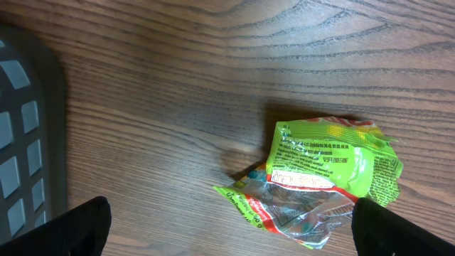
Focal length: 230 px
Work out how far left or right the green packet at x=334, y=164 is from the claw.
A: left by 75 mm
B: right by 75 mm
B
Ignoring left-right and up-down, how far ahead of the fingers along the gripper's axis is the green packet at x=334, y=164?
A: 64 mm
B: 170 mm
C: 104 mm
D: 278 mm
A
